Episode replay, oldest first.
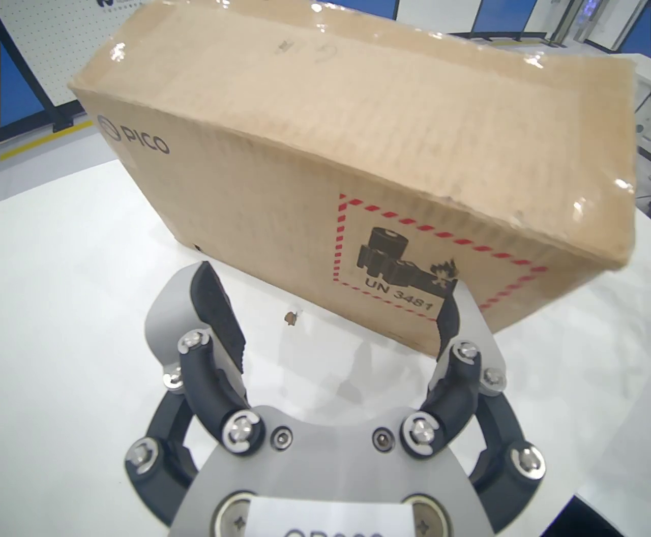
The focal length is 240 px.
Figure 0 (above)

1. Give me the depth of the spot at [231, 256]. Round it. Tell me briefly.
I'd say 0.23 meters.
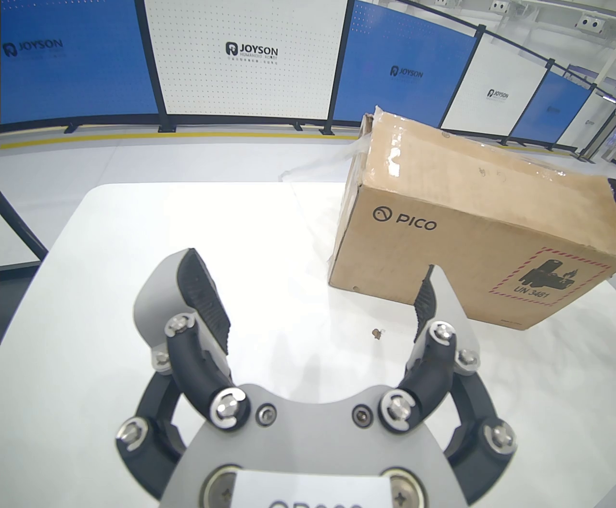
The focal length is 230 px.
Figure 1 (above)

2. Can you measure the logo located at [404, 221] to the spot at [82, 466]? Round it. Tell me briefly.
That's roughly 0.35 meters.
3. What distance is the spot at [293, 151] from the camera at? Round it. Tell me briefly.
1.97 meters or so.
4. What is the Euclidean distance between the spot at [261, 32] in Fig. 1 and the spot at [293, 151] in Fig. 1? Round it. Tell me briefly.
About 0.87 meters apart.
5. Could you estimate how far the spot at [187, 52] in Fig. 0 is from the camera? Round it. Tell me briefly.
Looks like 0.13 meters.
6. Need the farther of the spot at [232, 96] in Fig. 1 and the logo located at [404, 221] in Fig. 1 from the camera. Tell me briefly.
The spot at [232, 96] in Fig. 1 is more distant.
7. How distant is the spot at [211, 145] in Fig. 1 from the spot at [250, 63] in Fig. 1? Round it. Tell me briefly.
0.72 meters
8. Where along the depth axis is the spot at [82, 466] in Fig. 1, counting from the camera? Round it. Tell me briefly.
Roughly 0.17 meters from the viewpoint.
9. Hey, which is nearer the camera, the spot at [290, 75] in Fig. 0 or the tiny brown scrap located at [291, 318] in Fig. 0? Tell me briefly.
The spot at [290, 75] in Fig. 0 is closer.
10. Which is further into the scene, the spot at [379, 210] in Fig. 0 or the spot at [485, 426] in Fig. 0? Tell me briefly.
The spot at [379, 210] in Fig. 0, I'd say.
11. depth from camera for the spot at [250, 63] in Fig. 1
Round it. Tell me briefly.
1.75 meters from the camera.
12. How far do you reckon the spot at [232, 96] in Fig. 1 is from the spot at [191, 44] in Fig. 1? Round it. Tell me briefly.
That's roughly 0.43 meters.
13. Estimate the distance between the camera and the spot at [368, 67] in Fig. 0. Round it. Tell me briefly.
Looks like 0.12 meters.
